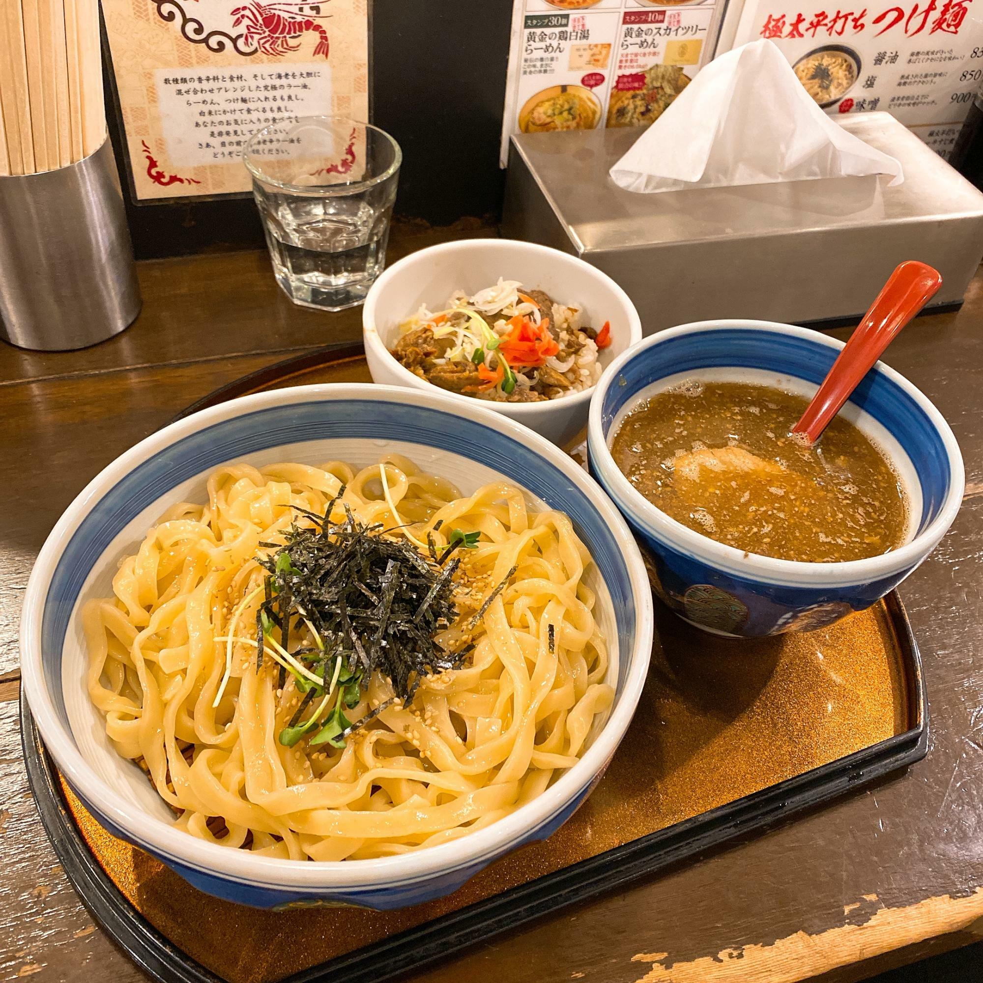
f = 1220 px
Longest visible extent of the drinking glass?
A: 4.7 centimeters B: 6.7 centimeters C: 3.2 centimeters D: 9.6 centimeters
D: 9.6 centimeters
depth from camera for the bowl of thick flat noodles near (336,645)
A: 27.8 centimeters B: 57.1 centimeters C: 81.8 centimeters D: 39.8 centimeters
D: 39.8 centimeters
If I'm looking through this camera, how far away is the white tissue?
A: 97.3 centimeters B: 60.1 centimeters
B: 60.1 centimeters
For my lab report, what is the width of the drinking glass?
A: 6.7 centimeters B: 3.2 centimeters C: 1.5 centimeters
A: 6.7 centimeters
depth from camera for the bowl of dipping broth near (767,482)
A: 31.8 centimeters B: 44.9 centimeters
B: 44.9 centimeters
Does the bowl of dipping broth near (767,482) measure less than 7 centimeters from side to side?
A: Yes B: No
B: No
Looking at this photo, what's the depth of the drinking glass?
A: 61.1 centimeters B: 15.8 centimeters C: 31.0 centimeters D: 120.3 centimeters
A: 61.1 centimeters
